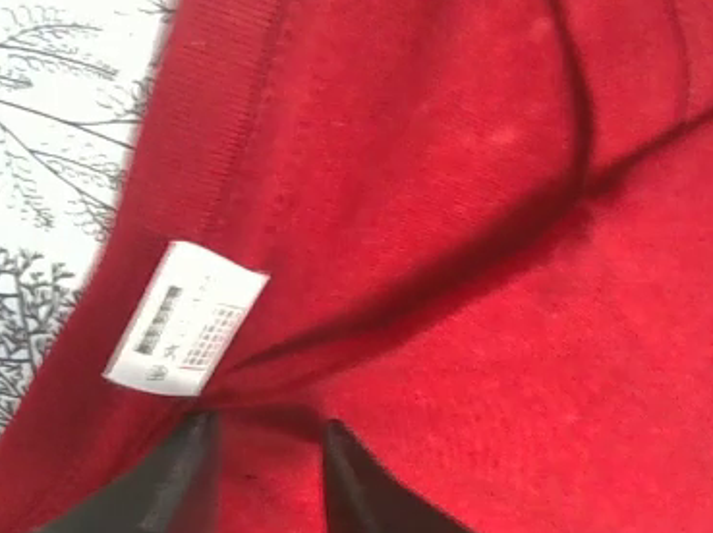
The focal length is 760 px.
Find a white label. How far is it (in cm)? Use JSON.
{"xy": [196, 304], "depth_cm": 13.1}
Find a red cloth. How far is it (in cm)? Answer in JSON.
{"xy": [547, 140], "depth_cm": 13.1}
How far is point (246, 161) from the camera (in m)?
0.123
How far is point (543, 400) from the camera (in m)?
0.158
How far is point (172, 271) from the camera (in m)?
0.129
